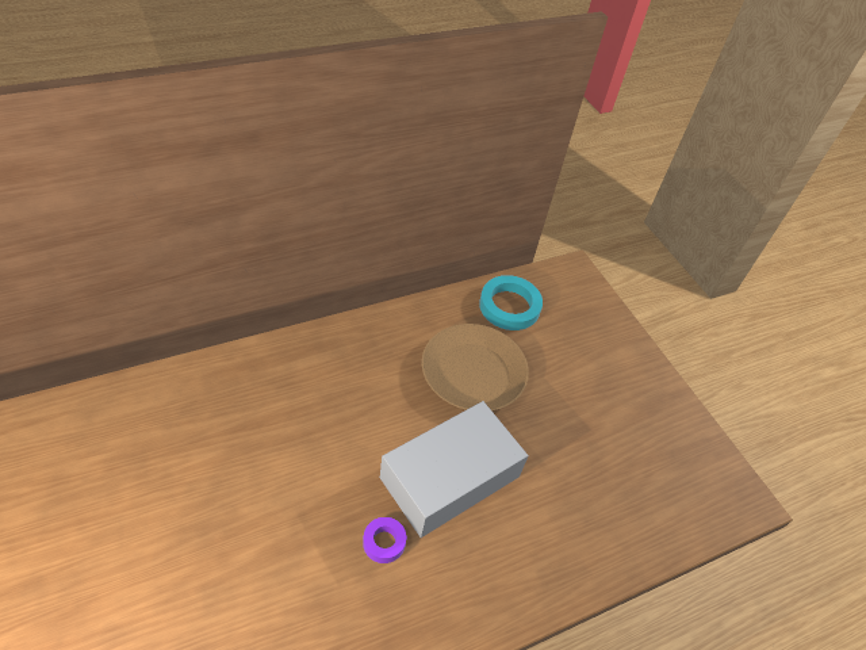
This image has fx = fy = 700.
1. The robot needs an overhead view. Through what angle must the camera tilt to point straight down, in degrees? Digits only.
40
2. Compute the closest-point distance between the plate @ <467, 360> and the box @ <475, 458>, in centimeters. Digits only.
0.9
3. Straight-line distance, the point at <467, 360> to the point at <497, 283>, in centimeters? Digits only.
17.7
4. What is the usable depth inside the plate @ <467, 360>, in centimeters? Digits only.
2.1
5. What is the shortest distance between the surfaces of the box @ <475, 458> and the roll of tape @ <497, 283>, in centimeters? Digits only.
21.0
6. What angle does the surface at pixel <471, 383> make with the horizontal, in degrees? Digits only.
0
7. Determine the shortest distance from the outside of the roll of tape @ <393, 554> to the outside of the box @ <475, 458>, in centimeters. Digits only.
1.7
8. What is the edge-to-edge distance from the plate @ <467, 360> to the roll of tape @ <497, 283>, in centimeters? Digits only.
2.7
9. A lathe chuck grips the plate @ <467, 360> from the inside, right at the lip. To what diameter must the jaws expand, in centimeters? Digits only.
17.5
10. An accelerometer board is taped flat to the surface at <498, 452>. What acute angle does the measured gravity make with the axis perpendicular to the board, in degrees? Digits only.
0
